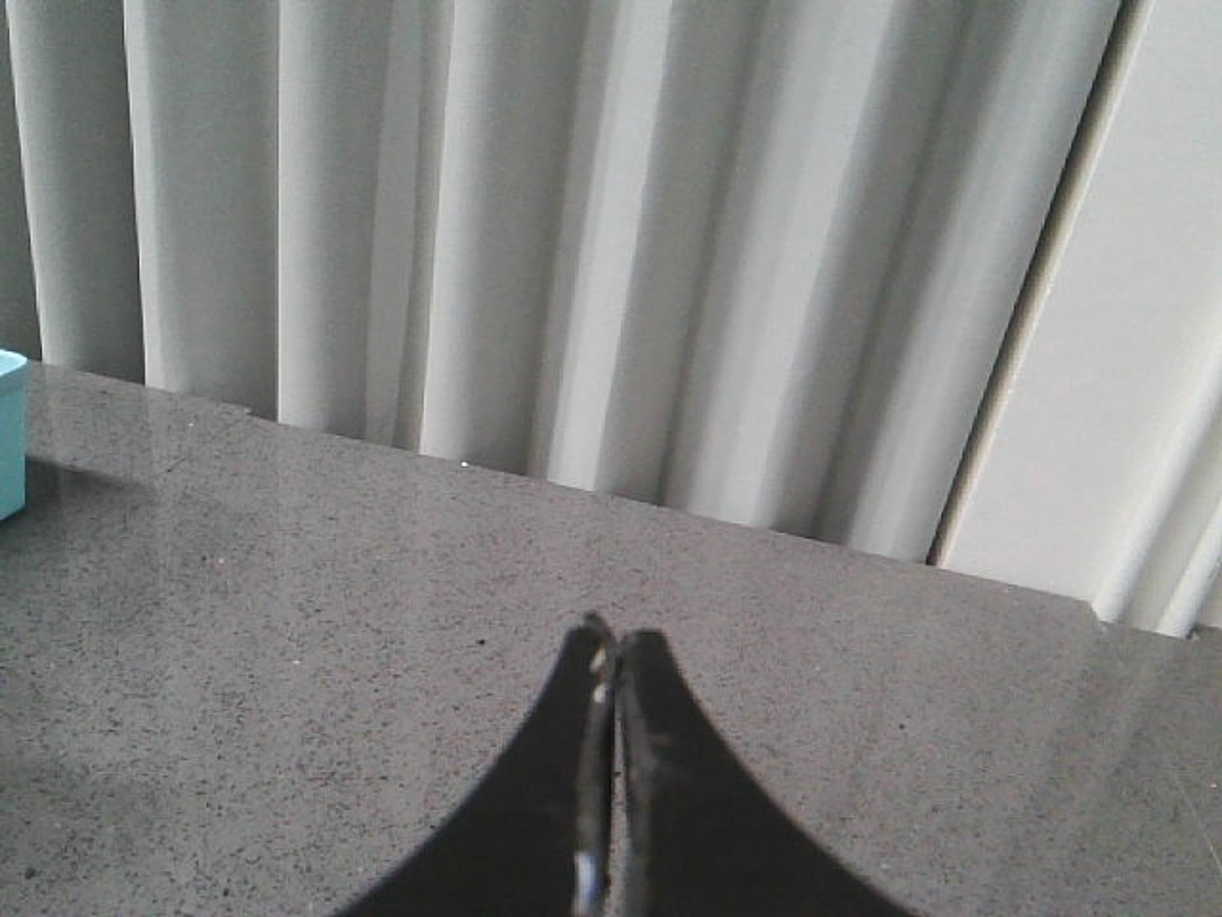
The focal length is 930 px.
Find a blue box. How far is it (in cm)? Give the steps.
Position in the image: (10, 436)
Endpoints: (15, 352), (15, 512)
Apparent span = 512 - 352 = 160 px
True span ≈ 10.1 cm
Depth = focal length * true span / apparent span = 930 * 10.1 / 160 = 58.7 cm
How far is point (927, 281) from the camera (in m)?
0.66
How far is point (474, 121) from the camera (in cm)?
64.2
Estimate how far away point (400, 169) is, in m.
0.69
